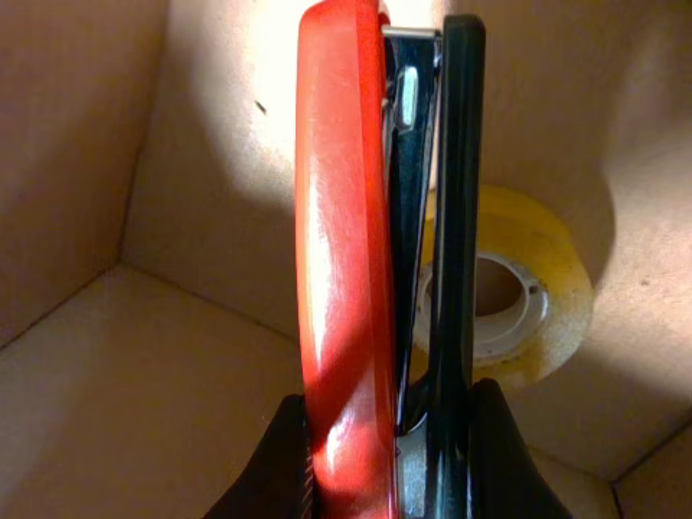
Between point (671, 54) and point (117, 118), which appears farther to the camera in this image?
point (117, 118)

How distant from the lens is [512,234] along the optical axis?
105mm

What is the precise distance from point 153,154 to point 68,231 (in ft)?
0.096

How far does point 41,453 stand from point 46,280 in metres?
0.042

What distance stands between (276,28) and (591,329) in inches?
4.53

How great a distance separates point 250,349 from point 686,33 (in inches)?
5.35

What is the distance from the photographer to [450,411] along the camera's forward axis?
71 millimetres

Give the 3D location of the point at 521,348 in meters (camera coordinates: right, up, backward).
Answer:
(0.045, -0.023, -0.116)

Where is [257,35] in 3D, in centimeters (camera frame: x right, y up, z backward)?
(-2.0, 5.3, -11.1)

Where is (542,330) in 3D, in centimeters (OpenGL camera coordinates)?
(4.9, -1.8, -11.1)

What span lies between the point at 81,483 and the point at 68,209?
2.47 inches

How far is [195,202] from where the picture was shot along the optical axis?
13.8cm

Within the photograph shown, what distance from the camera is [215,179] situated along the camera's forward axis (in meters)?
0.133

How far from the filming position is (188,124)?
0.415 feet

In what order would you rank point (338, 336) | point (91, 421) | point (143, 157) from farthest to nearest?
point (143, 157)
point (91, 421)
point (338, 336)

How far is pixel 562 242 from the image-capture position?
10.7 cm

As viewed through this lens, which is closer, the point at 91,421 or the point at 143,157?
the point at 91,421

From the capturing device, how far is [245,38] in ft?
0.368

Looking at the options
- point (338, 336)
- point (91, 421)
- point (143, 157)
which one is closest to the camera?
point (338, 336)

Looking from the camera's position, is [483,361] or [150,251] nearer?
[483,361]

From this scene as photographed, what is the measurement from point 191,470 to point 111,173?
0.078m

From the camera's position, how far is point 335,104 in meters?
0.062

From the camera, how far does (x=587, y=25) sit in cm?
9.4
